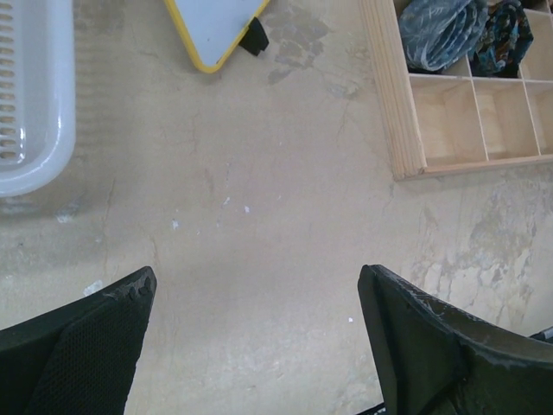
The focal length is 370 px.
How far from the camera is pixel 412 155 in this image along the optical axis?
42.0cm

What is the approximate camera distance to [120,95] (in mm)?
335

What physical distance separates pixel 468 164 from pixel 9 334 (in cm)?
46.5

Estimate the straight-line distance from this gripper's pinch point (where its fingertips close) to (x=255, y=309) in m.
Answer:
0.22

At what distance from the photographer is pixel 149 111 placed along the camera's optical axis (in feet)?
1.13

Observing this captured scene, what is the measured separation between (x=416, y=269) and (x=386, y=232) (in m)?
0.06

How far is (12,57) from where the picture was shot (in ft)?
0.99

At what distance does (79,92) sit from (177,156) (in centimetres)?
9.7

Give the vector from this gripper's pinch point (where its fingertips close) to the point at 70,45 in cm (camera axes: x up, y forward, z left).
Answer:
(12.4, 7.8, 12.0)

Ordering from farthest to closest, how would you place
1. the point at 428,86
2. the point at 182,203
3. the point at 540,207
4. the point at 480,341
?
the point at 540,207 → the point at 428,86 → the point at 182,203 → the point at 480,341

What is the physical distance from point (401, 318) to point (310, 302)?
0.28 metres

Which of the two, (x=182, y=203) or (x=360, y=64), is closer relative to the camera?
(x=182, y=203)

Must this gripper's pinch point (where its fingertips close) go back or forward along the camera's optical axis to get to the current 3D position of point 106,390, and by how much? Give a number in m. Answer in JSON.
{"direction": "back", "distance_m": 0.042}

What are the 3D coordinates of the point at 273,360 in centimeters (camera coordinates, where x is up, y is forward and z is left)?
(-14.9, 35.8, 0.3)

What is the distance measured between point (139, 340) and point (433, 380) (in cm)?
9.7

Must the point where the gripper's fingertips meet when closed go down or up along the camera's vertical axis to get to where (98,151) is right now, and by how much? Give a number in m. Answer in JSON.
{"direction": "up", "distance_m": 0.074}

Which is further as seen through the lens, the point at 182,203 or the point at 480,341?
the point at 182,203

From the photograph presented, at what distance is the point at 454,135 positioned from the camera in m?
0.49

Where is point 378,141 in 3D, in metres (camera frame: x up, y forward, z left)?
(0.080, 0.450, -0.125)

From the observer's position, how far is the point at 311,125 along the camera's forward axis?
16.29 inches

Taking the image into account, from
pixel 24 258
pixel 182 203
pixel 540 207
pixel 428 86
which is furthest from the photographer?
pixel 540 207

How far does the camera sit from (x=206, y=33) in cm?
32.1

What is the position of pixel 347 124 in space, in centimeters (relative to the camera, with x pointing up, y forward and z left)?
(9.7, 43.5, -8.4)

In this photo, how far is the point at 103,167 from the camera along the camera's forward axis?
321 millimetres

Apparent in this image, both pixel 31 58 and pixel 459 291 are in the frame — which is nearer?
pixel 31 58

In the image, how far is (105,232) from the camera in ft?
1.03

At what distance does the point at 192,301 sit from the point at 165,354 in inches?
1.92
